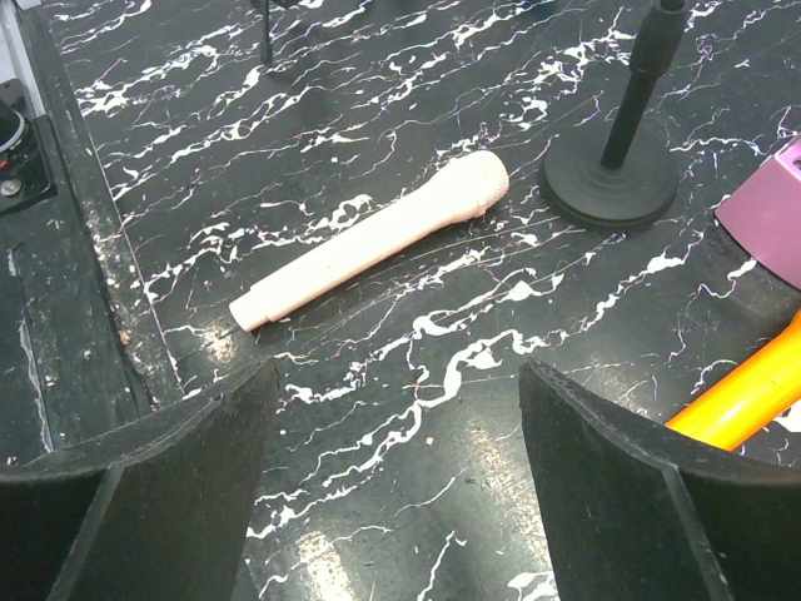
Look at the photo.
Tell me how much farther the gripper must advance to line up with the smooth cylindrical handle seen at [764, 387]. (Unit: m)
Approximately 0.068 meters.
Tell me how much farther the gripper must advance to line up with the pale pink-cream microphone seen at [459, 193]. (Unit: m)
Approximately 0.222 meters.
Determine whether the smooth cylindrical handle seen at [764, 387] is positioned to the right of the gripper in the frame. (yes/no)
yes
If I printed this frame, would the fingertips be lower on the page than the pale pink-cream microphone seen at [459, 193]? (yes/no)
Yes.
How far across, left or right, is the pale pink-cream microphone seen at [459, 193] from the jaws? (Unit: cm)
It's 4.5 centimeters to the right.
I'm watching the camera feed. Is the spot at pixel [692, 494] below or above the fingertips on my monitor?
The spot at pixel [692, 494] appears below the fingertips in the picture.
